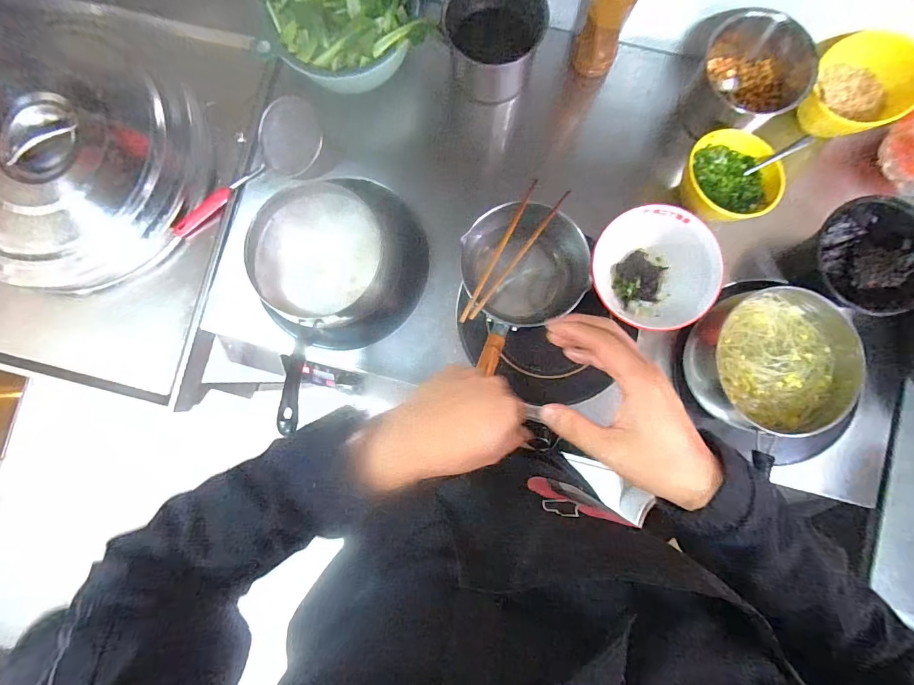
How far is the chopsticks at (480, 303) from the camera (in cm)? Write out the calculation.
Endpoints: (568, 190), (472, 319)
True size ~ 22.7 cm
Apparent size = sqrt((568 - 472)**2 + (319 - 190)**2) = 161 px
Focal length ~ 420 px
Distance = focal length * true size / apparent size = 420 * 22.7 / 161 = 59.2 cm
